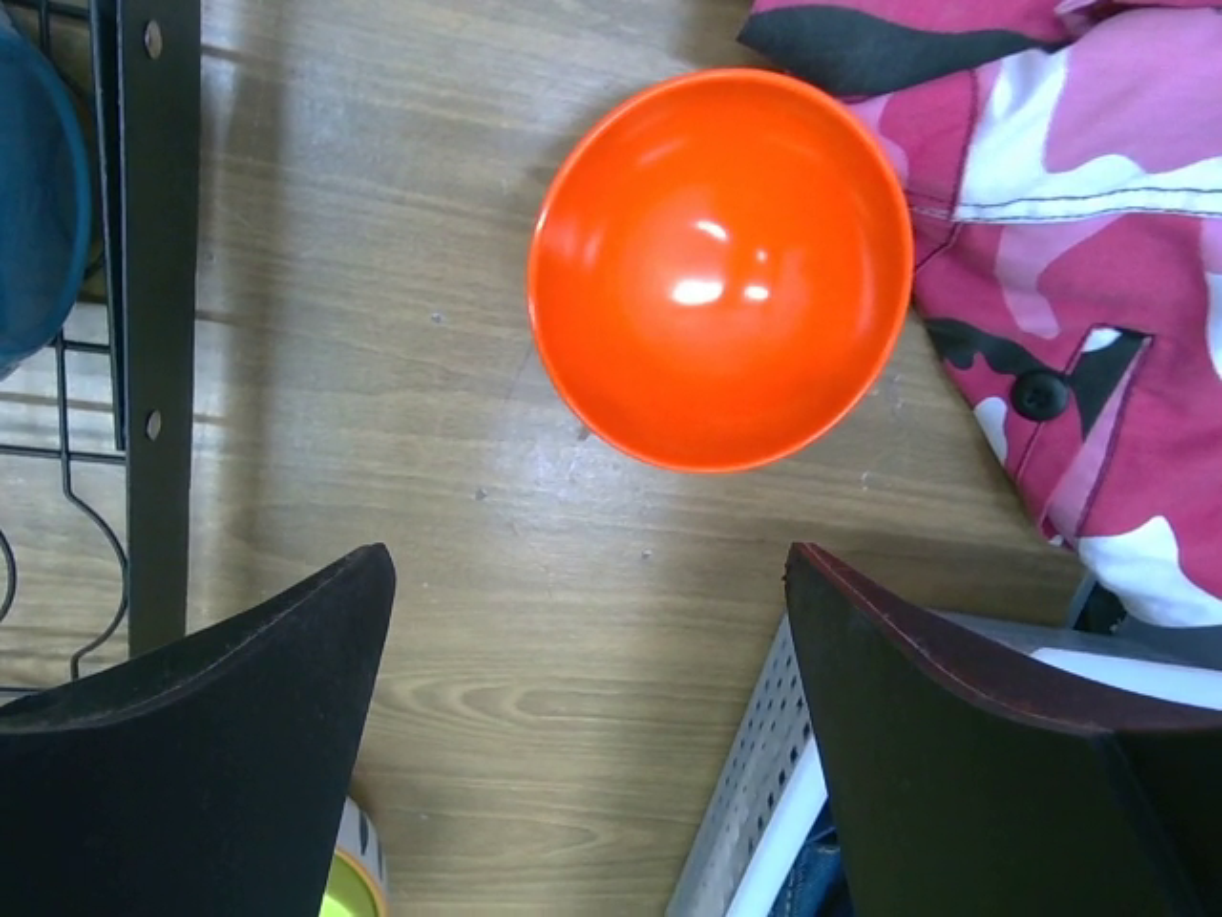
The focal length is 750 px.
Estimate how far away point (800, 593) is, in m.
0.134
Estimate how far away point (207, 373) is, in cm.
25.2
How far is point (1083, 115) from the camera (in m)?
0.191
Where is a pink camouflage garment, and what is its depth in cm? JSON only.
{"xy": [1051, 132], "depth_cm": 19.6}
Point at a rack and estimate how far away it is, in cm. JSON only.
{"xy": [138, 86], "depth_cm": 16.9}
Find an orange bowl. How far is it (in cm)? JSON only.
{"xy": [718, 276], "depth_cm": 23.7}
